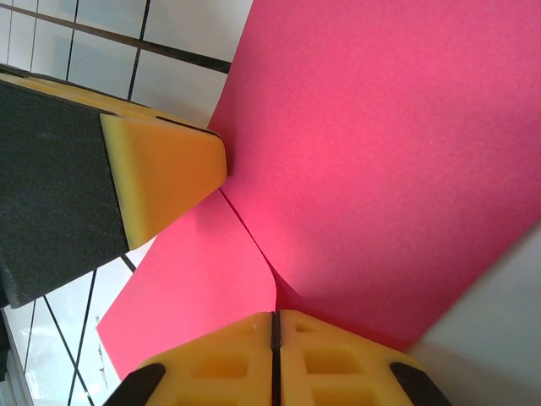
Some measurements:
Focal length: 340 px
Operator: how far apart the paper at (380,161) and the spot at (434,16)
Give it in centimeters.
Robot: 3.2
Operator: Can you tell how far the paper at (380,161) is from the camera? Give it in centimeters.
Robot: 7.9
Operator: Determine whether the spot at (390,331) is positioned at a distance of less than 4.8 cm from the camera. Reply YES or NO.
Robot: NO
